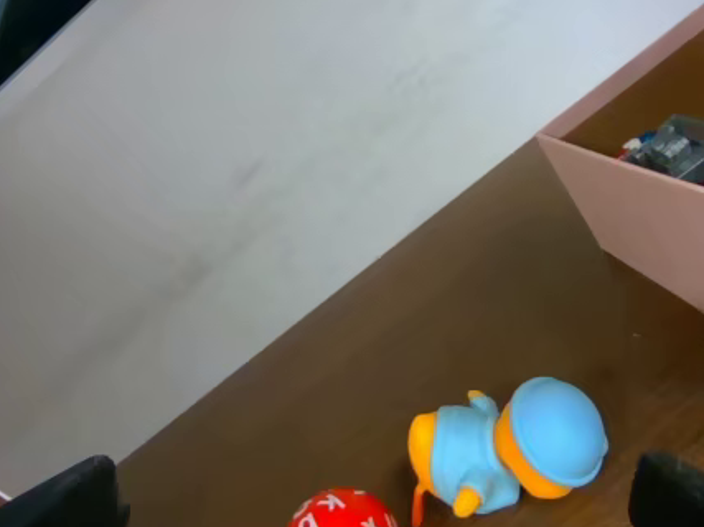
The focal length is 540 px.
- To set a sponge in the opposite half of the image from the blue-orange duck toy, should the robot put it in the left or right half?
- Left
- Fill the blank with left or right so the sentence is correct for the camera view: 'The gripper is not to the ___ of the blue-orange duck toy.'
- Right
